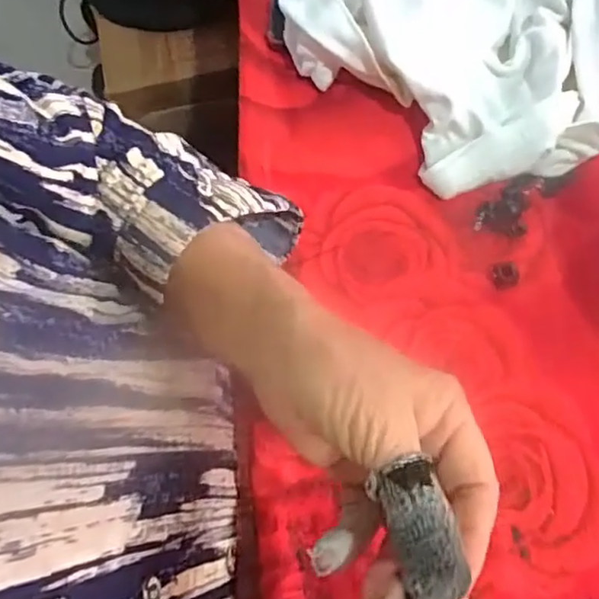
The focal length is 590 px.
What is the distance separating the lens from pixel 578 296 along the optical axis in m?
0.334

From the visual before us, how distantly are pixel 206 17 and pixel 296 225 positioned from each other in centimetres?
54.3

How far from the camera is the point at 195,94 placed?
746 mm

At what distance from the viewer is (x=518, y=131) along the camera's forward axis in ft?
1.087

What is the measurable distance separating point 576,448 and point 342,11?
0.948 feet

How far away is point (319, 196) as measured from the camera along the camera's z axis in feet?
1.227

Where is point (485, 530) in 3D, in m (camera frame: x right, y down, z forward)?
(0.074, 0.085, 0.228)

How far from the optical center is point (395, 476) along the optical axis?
217mm

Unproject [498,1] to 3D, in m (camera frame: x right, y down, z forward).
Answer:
(0.139, -0.207, 0.363)

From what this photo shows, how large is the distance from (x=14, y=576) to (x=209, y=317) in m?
0.113

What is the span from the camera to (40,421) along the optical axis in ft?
0.721

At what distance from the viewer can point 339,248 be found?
365 mm

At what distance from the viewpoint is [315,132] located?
15.15 inches

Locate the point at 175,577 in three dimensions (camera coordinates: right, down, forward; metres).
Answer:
(-0.047, 0.111, 0.273)

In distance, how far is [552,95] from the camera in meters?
0.328

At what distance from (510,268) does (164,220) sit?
0.198 metres
